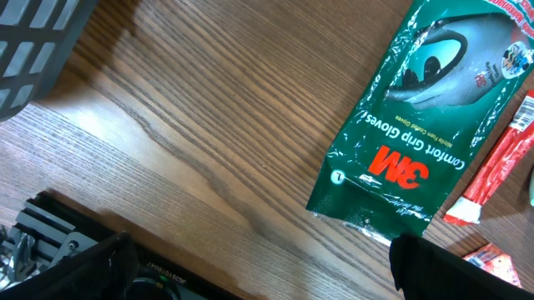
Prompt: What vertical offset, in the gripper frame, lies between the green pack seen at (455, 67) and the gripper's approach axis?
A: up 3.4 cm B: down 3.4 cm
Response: A

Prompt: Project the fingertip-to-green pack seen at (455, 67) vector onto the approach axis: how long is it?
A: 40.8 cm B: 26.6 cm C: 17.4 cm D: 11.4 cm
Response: C

